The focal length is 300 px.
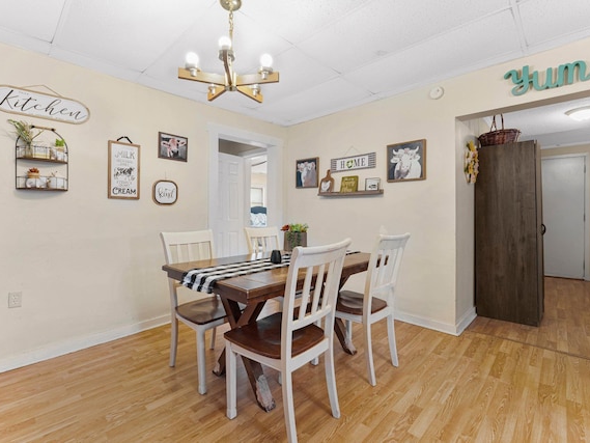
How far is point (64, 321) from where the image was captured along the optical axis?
2394 mm

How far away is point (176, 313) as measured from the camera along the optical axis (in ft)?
6.69

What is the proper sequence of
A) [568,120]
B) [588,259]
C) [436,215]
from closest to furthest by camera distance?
[436,215], [568,120], [588,259]

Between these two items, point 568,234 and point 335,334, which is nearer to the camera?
point 335,334

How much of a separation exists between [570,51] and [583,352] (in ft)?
7.57

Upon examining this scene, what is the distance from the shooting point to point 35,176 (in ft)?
7.15

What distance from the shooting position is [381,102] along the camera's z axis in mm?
3287

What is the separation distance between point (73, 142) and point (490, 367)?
3665mm

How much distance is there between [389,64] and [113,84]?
2.42 metres

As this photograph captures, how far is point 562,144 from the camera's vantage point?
16.2ft

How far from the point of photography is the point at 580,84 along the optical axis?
2.22 meters

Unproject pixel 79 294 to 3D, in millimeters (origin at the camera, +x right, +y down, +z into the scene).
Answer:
(-1807, 607, 2473)

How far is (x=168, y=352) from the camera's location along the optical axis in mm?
2400

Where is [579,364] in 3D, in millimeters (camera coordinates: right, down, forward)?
(2075, 1047, 2251)

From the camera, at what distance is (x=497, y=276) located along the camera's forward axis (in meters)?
3.18

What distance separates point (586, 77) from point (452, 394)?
7.80 feet

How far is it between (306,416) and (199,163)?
2586 mm

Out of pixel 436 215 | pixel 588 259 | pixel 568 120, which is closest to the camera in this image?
pixel 436 215

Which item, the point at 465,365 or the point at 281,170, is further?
the point at 281,170

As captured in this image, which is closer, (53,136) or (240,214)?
(53,136)

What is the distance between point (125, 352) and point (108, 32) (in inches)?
94.2

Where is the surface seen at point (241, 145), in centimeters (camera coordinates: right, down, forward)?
(-91, -127, 502)

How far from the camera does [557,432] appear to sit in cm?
157
